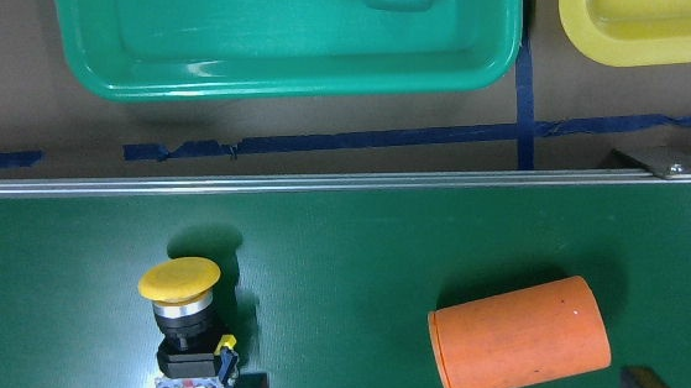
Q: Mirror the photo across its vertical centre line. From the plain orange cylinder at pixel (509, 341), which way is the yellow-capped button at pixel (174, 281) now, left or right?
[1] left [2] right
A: 2
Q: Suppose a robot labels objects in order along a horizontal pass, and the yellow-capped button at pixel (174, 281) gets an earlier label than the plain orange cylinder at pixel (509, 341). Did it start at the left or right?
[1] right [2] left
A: 2
